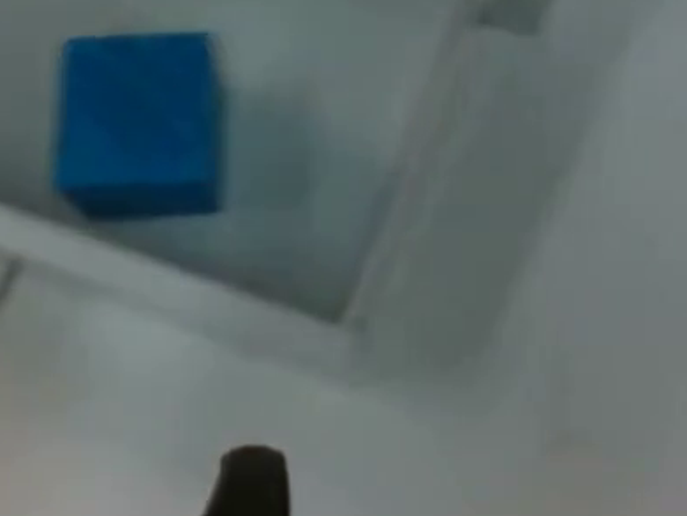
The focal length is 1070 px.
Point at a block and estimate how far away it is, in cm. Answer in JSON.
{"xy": [140, 122], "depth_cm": 34.8}
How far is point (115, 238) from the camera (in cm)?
39.3
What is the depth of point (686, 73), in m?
0.399
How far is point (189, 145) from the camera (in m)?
0.344
